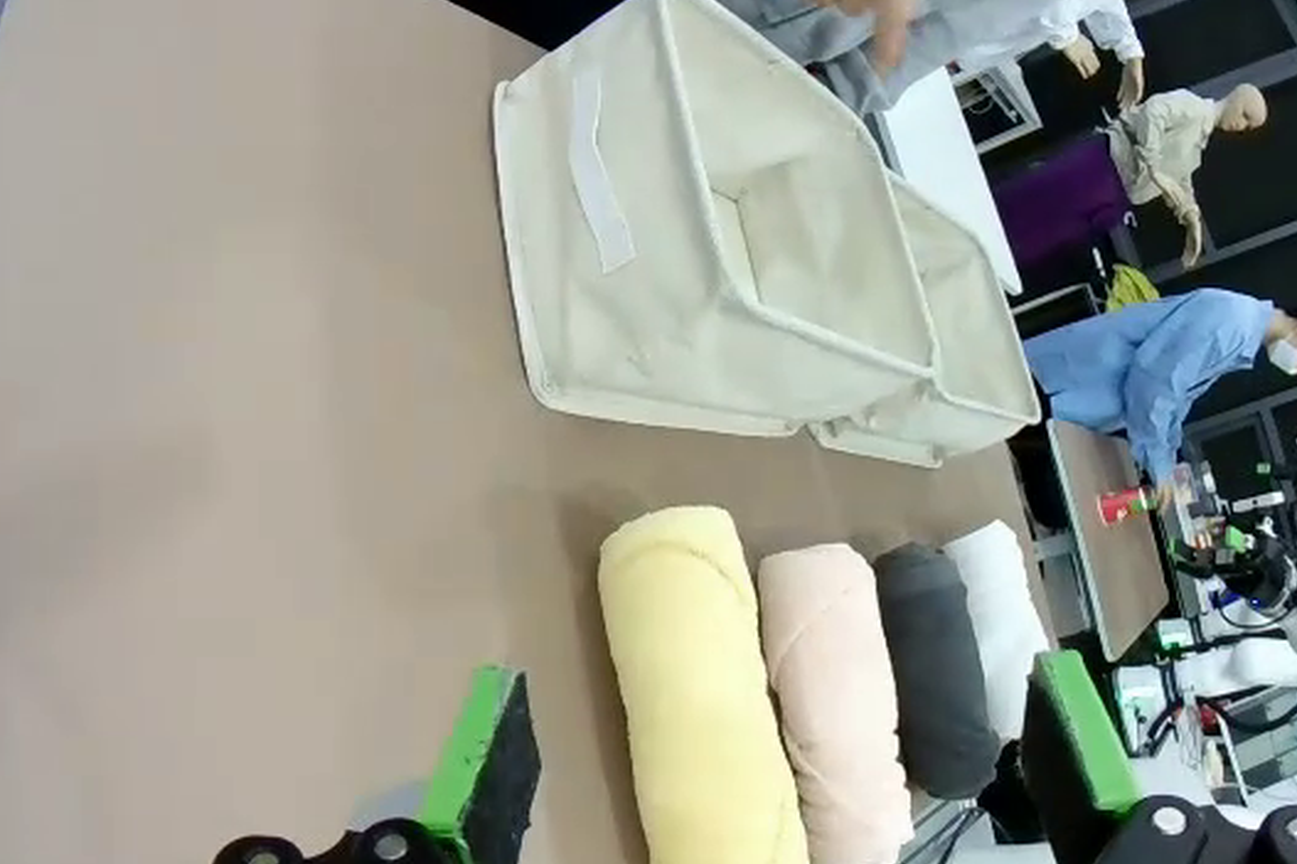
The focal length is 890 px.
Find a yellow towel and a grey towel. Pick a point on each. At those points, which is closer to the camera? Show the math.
Yellow towel: at (714, 784), depth ≈ 40.6 cm
Grey towel: at (946, 729), depth ≈ 66.6 cm
Depths: 40.6 < 66.6
Answer: yellow towel
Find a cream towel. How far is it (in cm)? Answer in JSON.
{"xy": [825, 648], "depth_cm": 54.7}
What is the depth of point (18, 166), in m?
0.247
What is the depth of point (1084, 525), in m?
2.047
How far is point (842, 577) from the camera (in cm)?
56.5
